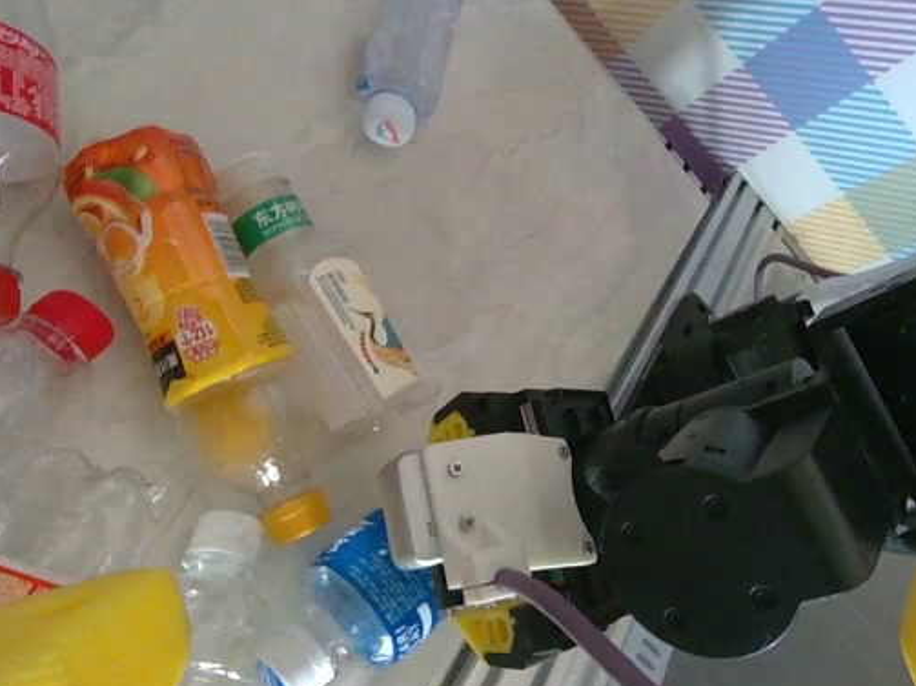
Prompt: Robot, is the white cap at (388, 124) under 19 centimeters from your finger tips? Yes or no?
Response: no

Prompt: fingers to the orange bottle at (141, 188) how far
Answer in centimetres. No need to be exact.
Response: 31 centimeters

